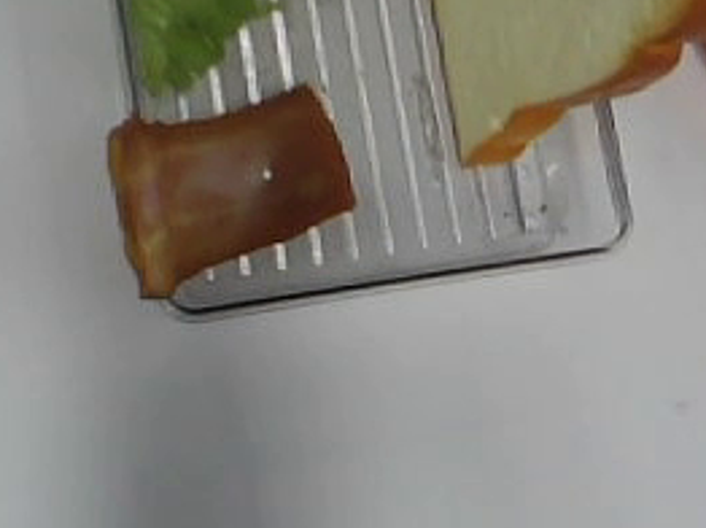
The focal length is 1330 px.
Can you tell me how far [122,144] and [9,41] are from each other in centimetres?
4.9

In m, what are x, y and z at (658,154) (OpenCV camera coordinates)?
(0.100, -0.036, 0.429)

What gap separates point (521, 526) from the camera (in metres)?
0.402

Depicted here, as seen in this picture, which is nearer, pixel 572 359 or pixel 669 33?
pixel 669 33

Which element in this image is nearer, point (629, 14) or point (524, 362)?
point (629, 14)

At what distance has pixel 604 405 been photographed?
413mm

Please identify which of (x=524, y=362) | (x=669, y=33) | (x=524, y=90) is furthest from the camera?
(x=524, y=362)

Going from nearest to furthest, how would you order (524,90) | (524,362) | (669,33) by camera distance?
(669,33) < (524,90) < (524,362)

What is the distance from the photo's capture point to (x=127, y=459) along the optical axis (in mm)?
384

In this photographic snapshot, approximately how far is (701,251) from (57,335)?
0.203 meters

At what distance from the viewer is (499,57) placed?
38.2 centimetres

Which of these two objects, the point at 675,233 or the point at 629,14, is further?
the point at 675,233

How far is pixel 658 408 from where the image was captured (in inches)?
16.37

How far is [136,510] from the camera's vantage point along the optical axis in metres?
0.383

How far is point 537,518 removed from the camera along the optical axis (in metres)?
0.404

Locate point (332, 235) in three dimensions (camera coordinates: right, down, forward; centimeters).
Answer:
(-0.6, -0.9, 40.3)

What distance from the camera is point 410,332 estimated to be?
40.5cm

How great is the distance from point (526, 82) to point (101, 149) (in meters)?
0.126

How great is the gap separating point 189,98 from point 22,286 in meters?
0.074

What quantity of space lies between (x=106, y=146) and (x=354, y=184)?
7.4cm

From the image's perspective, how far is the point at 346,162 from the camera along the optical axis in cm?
40.6

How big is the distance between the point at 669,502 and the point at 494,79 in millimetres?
144

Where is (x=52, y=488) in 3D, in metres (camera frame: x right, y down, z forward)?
(-0.084, 0.063, 0.380)
